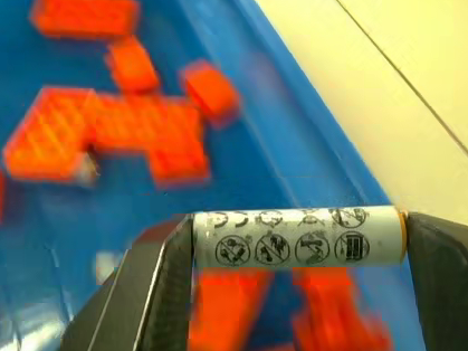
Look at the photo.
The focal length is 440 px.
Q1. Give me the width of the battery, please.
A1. The width across the battery works out to 1.3 centimeters.

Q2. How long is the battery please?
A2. In real life, the battery is about 4.6 centimeters long.

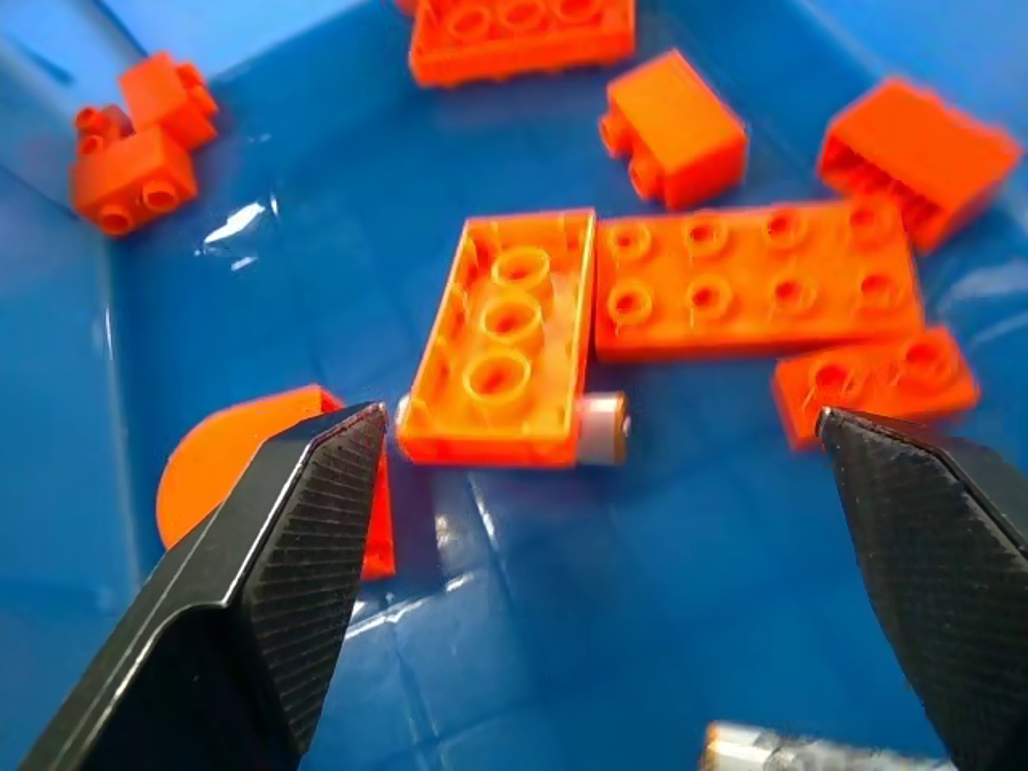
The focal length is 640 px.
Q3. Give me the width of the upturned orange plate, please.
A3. The width across the upturned orange plate works out to 3.3 centimeters.

